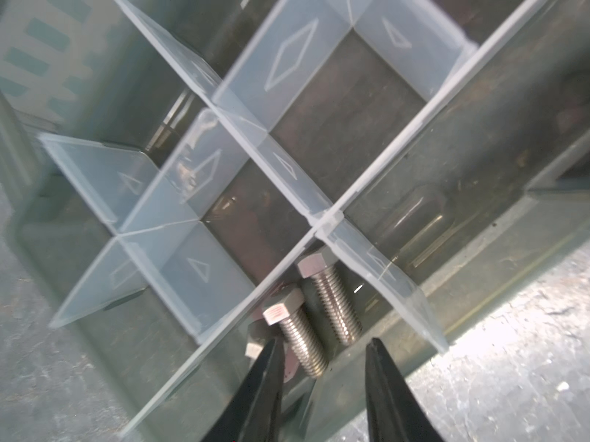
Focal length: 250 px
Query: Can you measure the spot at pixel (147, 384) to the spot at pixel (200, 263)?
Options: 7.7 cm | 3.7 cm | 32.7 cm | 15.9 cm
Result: 7.7 cm
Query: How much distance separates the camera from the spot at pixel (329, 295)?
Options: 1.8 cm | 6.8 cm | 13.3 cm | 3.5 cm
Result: 13.3 cm
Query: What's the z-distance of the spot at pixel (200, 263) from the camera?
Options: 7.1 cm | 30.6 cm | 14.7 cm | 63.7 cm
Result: 14.7 cm
